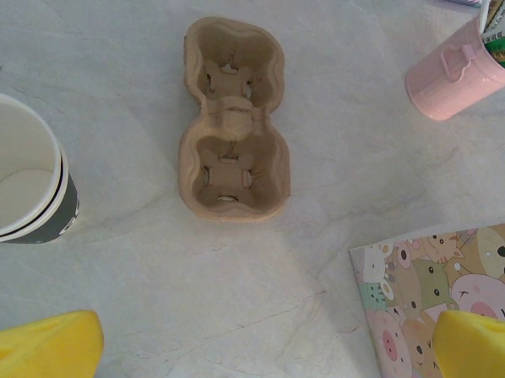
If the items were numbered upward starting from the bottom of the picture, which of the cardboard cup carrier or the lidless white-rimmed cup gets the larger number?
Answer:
the cardboard cup carrier
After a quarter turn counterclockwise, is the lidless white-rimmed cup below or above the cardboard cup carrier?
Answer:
below
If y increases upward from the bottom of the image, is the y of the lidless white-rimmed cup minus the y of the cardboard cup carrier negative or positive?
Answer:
negative
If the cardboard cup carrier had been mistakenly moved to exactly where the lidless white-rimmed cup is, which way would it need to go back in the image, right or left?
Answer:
right
